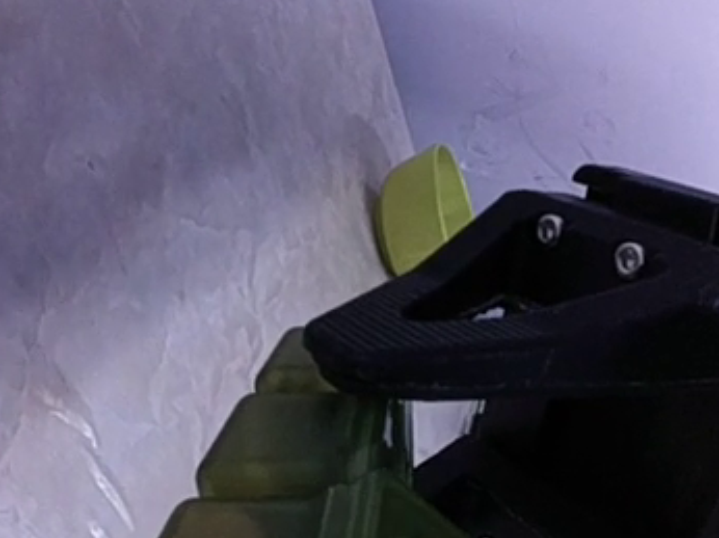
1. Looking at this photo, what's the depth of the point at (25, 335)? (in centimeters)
Looking through the camera, the point at (25, 335) is about 18.6 cm away.
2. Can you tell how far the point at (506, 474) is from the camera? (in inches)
Relative to the camera, the point at (506, 474) sits at a depth of 6.7 in.
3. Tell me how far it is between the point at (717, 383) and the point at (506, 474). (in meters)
Between the point at (717, 383) and the point at (506, 474), the distance is 0.064 m.
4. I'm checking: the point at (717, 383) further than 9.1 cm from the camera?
Yes.
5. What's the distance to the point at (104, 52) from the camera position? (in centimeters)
The distance from the camera to the point at (104, 52) is 24.2 cm.
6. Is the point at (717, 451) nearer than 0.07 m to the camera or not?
No.
